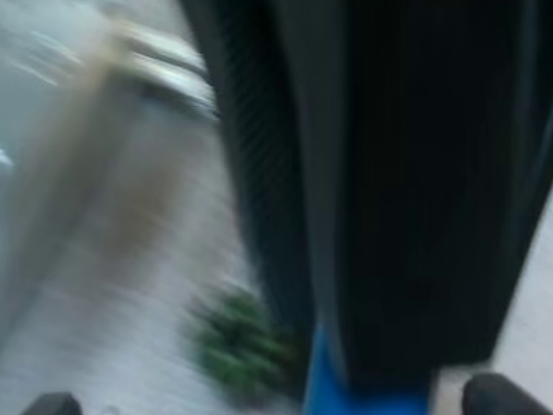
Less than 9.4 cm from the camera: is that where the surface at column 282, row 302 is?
Nope.
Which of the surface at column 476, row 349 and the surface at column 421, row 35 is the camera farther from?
The surface at column 476, row 349 is farther.
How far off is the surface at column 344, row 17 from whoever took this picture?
I'd estimate 8.4 cm.
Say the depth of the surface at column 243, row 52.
Somewhere near 10.3 cm.
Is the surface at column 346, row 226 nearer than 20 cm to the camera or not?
Yep.
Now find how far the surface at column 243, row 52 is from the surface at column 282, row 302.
Around 3.6 cm.
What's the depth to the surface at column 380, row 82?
Around 8.9 cm.
